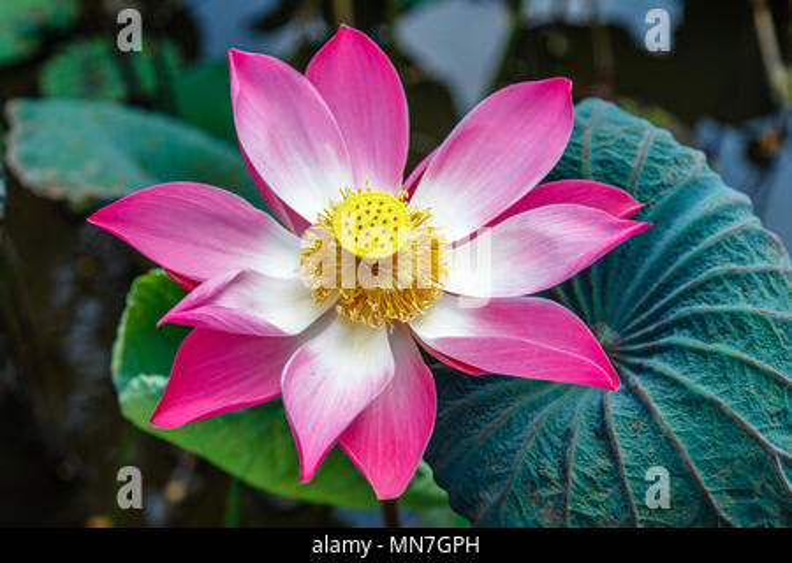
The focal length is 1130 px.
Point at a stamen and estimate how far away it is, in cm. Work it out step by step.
Location: (375, 257)
Edges: (307, 233), (440, 282)
Span in pixels = √((440 − 307)² + (282 − 233)²) = 142 px
Physical span ≈ 5.6 cm
Distance = focal length × physical span ÷ span in pixels = 1130 × 5.6 ÷ 142 = 44.6 cm
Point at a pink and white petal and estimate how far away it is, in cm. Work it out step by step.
Location: (201, 231)
Edges: (94, 213), (298, 252)
Span in pixels = √((298 − 94)² + (252 − 213)²) = 208 px
Physical span ≈ 8.0 cm
Distance = focal length × physical span ÷ span in pixels = 1130 × 8.0 ÷ 208 = 43.5 cm
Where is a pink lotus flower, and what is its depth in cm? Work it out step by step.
Location: (381, 322)
Edges: (164, 317), (639, 206)
Span in pixels = √((639 − 164)² + (317 − 206)²) = 488 px
Physical span ≈ 19.0 cm
Distance = focal length × physical span ÷ span in pixels = 1130 × 19.0 ÷ 488 = 44.0 cm
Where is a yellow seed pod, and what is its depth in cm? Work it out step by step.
Location: (372, 224)
Edges: (333, 220), (409, 227)
Span in pixels = √((409 − 333)² + (227 − 220)²) = 76 px
Physical span ≈ 3.0 cm
Distance = focal length × physical span ÷ span in pixels = 1130 × 3.0 ÷ 76 = 44.6 cm
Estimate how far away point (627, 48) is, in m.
0.917
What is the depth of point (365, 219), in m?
0.439
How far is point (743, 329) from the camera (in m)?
0.442
